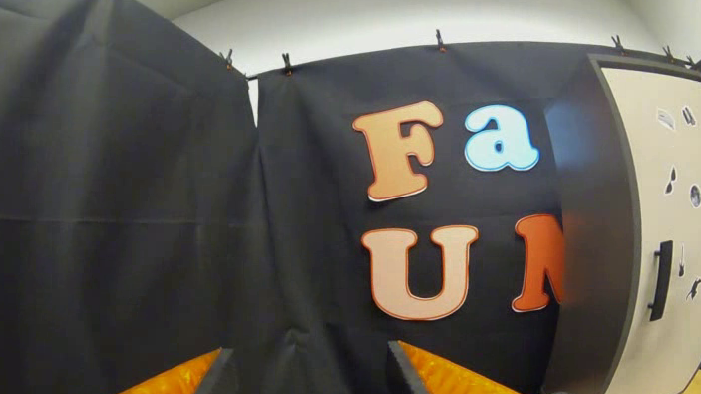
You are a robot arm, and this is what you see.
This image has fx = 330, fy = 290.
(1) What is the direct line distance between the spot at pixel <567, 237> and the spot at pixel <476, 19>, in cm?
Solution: approx 96.1 cm
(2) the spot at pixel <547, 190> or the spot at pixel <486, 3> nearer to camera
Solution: The spot at pixel <547, 190> sits closer.
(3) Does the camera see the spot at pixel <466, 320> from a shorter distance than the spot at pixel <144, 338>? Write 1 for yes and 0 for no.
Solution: 0
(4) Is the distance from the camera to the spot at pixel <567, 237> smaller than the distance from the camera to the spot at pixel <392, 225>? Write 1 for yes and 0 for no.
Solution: 1
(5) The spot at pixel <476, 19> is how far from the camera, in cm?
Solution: 101.0 cm, roughly.
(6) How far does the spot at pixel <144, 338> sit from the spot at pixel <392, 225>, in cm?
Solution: approx 74.8 cm
